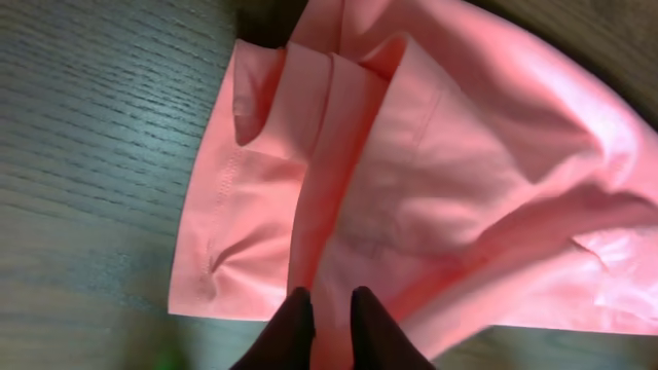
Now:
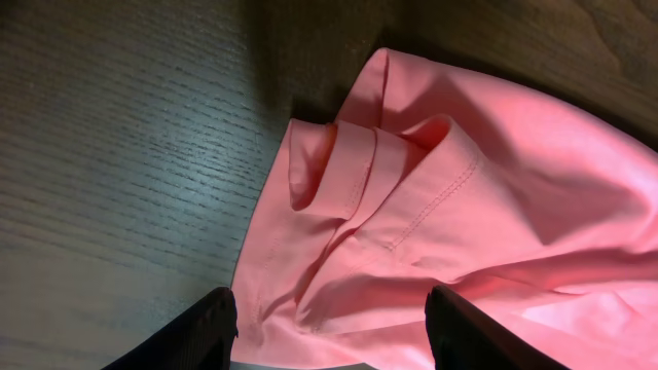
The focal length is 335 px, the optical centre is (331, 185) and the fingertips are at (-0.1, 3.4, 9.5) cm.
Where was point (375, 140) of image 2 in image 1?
[332, 64]
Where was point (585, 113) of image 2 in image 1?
[551, 47]
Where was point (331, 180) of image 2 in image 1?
[282, 109]
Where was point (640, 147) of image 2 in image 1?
[601, 86]
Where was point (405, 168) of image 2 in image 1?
[367, 105]
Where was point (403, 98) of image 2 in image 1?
[364, 17]
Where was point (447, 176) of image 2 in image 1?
[416, 104]
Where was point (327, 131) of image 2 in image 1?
[278, 56]
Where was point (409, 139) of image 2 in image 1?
[369, 67]
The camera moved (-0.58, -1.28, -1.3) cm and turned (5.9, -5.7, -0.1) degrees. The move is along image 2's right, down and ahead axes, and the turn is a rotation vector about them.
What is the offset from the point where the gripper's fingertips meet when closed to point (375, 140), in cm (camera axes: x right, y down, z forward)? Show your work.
Same point in image 1: (332, 64)
Lens distortion: small
Without the rotation = (332, 64) rotated by (-5.9, 5.7, 0.1) degrees = (365, 101)
Shift in y = 101 − 140 = -39 px
Pixels from centre = 101 − 185 = -84 px
Depth = (focal length × move down − pixels from centre × move ahead) / shift = (335 × (-1.28) − (-84) × (-1.3)) / (-39) = (-428.8 − 109.2) / (-39) = -538 / (-39) = 13.8 cm
Right of the camera = (x − centre x) × depth / focal length = (375 − 331) × 13.8 / 335 = 1.8 cm
Down from the camera = (y − centre y) × depth / focal length = (140 − 185) × 13.8 / 335 = -1.9 cm
From the fingertips = (right, down, depth) − fingertips = (1.8, -1.9, 13.8) − (-0.1, 3.4, 9.5) = (1.9, -5.3, 4.3) cm
Between the fingers? no
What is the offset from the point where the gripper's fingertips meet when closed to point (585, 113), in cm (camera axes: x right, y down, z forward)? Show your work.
Same point in image 1: (551, 47)
Lens distortion: small
Without the rotation = (551, 47) rotated by (-5.9, 5.7, 0.1) degrees = (593, 78)
Shift in y = 78 − 113 = -35 px
Pixels from centre = 78 − 185 = -107 px
Depth = (focal length × move down − pixels from centre × move ahead) / shift = (335 × (-1.28) − (-107) × (-1.3)) / (-35) = (-428.8 − 139.1) / (-35) = -567.9 / (-35) = 16.2 cm
Right of the camera = (x − centre x) × depth / focal length = (585 − 331) × 16.2 / 335 = 12.3 cm
Down from the camera = (y − centre y) × depth / focal length = (113 − 185) × 16.2 / 335 = -3.5 cm
From the fingertips = (right, down, depth) − fingertips = (12.3, -3.5, 16.2) − (-0.1, 3.4, 9.5) = (12.4, -6.9, 6.7) cm
Between the fingers? no
